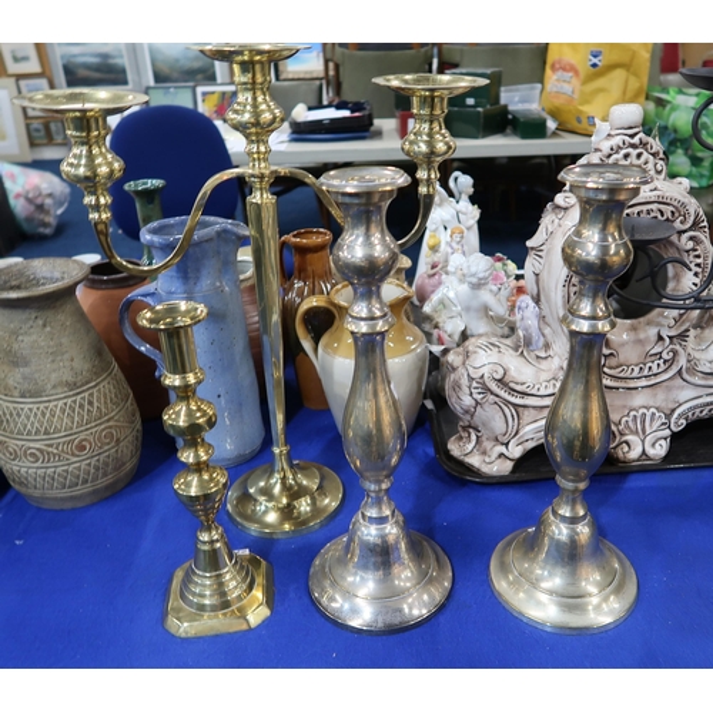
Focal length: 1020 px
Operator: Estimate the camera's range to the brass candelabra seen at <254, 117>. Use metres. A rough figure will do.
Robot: 0.77 metres
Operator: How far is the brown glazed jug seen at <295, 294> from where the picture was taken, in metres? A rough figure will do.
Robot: 1.01 metres
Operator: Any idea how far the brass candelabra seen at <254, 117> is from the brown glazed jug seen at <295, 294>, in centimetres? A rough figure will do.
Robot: 26 centimetres
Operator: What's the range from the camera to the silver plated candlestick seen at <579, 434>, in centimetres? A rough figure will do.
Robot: 76 centimetres
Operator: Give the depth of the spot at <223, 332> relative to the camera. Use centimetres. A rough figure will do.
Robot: 92 centimetres
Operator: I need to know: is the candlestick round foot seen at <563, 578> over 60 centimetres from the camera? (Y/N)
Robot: Y
